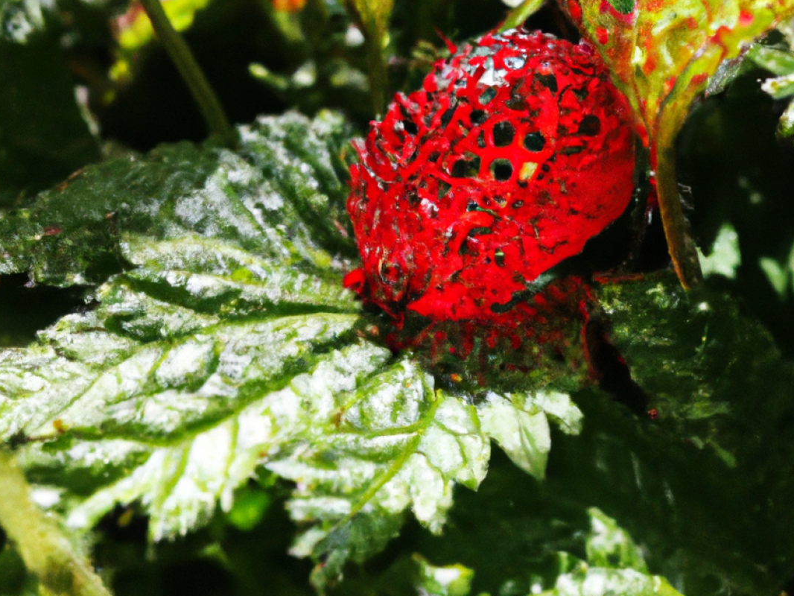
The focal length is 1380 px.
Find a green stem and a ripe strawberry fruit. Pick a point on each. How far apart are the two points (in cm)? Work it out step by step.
Green stem: at (157, 13), depth ≈ 9.9 cm
Ripe strawberry fruit: at (489, 176), depth ≈ 8.8 cm
Gap across the image ≈ 2.6 cm
Depth gap = 9.9 − 8.8 = 1.1 cm
Total distance = √(gap across the image² + depth gap²) = √(2.6² + 1.1²) = 2.8 cm
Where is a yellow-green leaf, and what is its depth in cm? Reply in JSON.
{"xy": [725, 5], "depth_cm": 7.5}
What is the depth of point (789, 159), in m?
0.107
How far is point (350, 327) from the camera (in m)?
0.093
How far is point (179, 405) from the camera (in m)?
0.084
